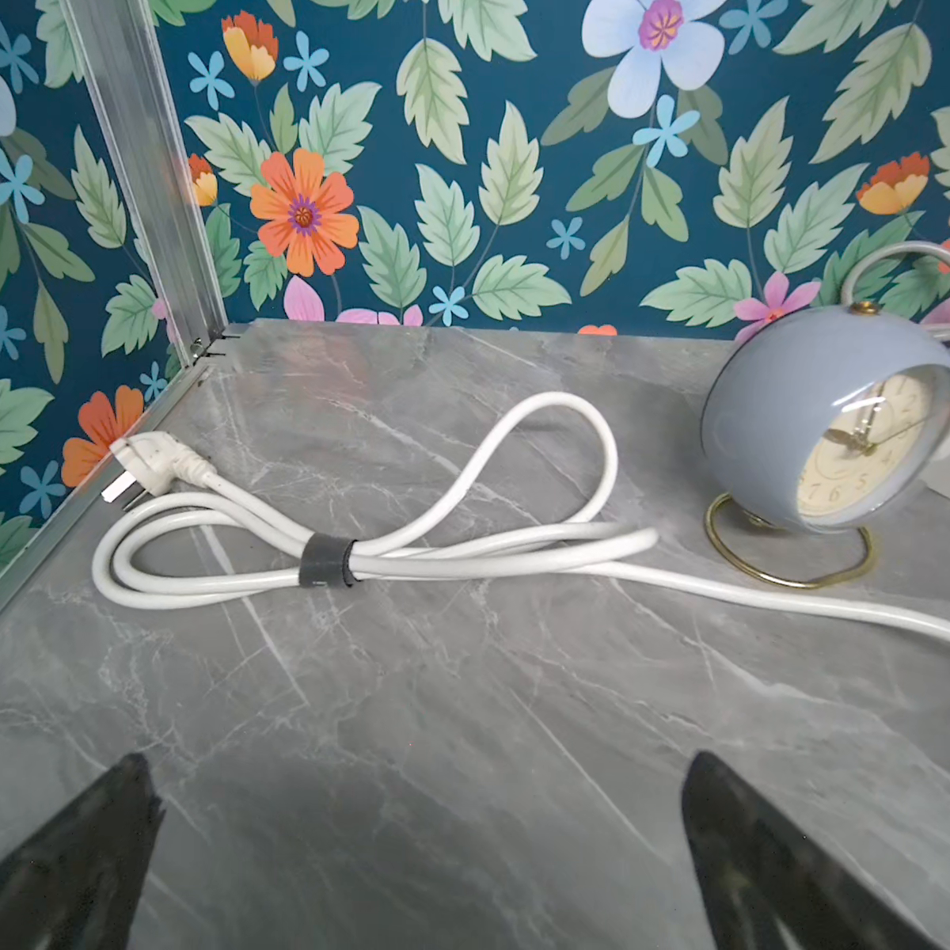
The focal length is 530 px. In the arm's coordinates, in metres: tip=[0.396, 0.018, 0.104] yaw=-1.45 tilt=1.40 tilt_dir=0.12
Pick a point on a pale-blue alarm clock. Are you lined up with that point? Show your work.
Pale-blue alarm clock: at (836, 437)
Where the gripper would land if lowered vertically: (435, 947)
Error right in the image ≈ 0.157 m
Error up in the image ≈ 0.125 m
Image right, in the arm's axes = (cos(yaw), sin(yaw)) = (cos(-1.45), sin(-1.45)) = (0.121, -0.993)
Image up, in the arm's axes = (-sin(yaw), cos(yaw)) = (0.993, 0.121)
Move = error right * image right + error up * image up = 0.157 * (0.121, -0.993) + 0.125 * (0.993, 0.121) = (0.143, -0.141) m
Target = tip + move = (0.396, 0.018) + (0.143, -0.141) = (0.539, -0.123) m
Length of the move = sqrt(0.143^2 + (-0.141)^2) = 0.201 m
Lined up (within 0.02 m)? 0.201 >= 0.02, so no
